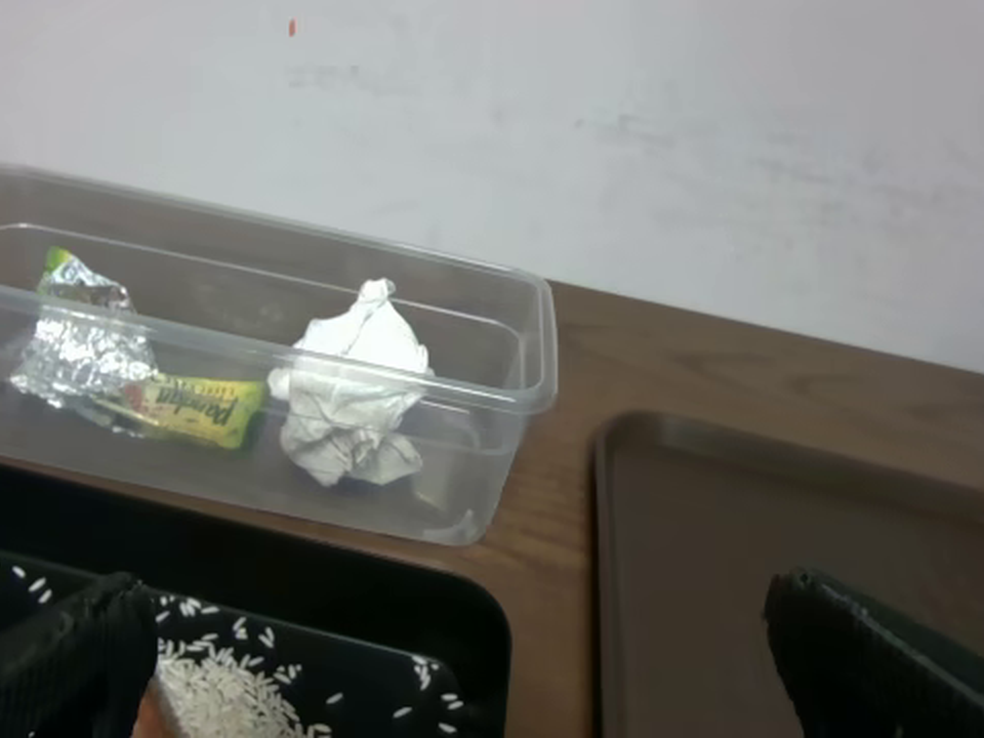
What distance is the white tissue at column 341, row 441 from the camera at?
The depth of the white tissue at column 341, row 441 is 28.7 cm.
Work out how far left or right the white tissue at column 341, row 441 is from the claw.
The off-center distance of the white tissue at column 341, row 441 from the gripper centerline is 4.9 cm to the left.
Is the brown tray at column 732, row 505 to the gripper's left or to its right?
The brown tray at column 732, row 505 is positioned to the gripper's right.
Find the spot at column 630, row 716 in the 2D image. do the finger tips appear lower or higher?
In the 2D image, the finger tips appear higher than the spot at column 630, row 716.
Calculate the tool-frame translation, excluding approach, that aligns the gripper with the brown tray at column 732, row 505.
In the gripper frame, pointing the fingers straight at the brown tray at column 732, row 505 calls for a shift of 16.1 cm to the right and 16.9 cm down.
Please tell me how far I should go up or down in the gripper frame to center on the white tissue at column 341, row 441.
The up/down move of the end effector in its own frame that lines it up with the white tissue at column 341, row 441 is 8.2 cm down.
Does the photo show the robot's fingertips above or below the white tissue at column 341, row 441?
The robot's fingertips appear below the white tissue at column 341, row 441 in the photo.
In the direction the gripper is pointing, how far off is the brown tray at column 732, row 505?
Only counting the approach direction, the brown tray at column 732, row 505 is forward of the fingertip plane by 24.2 cm.
